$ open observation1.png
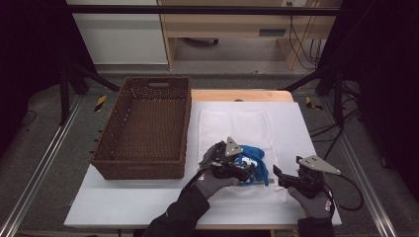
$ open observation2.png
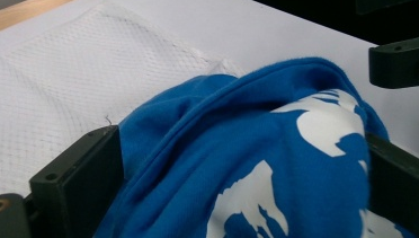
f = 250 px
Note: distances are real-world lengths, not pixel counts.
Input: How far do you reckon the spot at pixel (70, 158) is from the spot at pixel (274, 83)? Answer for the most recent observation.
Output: 73 millimetres
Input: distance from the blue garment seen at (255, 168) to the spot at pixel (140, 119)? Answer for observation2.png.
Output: 70 millimetres
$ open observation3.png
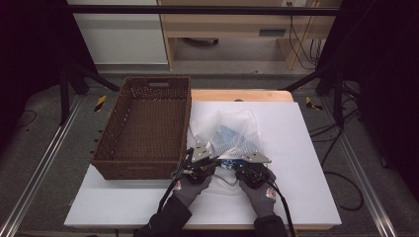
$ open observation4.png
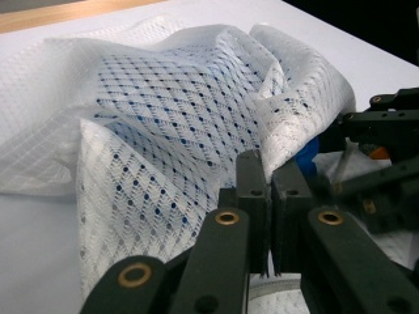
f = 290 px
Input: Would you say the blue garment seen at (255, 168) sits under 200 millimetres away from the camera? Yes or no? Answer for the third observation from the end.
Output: yes
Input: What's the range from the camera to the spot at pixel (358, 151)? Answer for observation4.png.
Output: 207 millimetres
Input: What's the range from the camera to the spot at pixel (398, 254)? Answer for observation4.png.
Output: 173 millimetres
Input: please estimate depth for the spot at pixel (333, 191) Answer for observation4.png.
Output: 139 millimetres
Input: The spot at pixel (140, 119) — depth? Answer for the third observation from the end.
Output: 121 millimetres
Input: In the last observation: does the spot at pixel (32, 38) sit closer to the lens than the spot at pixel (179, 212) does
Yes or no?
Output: no
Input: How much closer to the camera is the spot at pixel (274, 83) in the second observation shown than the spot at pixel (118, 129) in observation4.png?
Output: 41 millimetres
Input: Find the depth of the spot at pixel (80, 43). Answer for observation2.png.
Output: 278 millimetres
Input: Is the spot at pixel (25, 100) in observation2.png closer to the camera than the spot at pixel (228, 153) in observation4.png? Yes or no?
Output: no
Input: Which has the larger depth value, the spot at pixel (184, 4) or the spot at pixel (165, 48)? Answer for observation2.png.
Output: the spot at pixel (184, 4)
